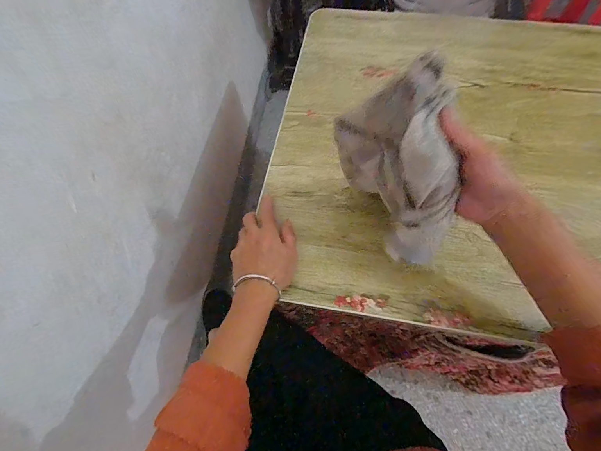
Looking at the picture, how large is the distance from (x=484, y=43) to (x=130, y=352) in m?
0.98

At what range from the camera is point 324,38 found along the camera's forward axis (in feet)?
2.11

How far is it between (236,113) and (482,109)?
80.1 cm

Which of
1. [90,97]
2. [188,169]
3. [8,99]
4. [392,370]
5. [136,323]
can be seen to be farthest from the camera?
[392,370]

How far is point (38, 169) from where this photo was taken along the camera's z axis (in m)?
0.34

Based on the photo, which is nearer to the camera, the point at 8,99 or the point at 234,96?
the point at 8,99

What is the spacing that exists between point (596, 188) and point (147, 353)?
85.5cm

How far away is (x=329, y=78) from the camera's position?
1.908 feet

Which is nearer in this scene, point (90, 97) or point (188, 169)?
point (90, 97)

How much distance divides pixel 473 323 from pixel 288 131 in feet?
1.32

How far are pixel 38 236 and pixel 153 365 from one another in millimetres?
406

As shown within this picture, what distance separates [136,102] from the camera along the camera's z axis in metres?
0.50

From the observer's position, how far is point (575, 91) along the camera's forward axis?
0.56 metres

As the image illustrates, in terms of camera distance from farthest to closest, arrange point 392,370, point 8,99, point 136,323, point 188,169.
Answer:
point 392,370 > point 188,169 > point 136,323 > point 8,99

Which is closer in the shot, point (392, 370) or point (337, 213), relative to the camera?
point (337, 213)

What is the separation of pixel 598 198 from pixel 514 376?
1.453 ft

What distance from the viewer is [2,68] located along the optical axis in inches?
11.56

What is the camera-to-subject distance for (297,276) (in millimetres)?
395

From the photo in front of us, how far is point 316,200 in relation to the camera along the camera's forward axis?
45.2 centimetres

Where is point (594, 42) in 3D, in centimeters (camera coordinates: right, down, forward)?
(62.1, -38.6, 61.7)

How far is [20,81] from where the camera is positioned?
310 mm

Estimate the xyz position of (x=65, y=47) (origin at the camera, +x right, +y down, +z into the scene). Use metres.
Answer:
(-0.289, -0.220, 0.360)

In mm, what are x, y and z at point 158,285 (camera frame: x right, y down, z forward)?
(-306, 130, 631)
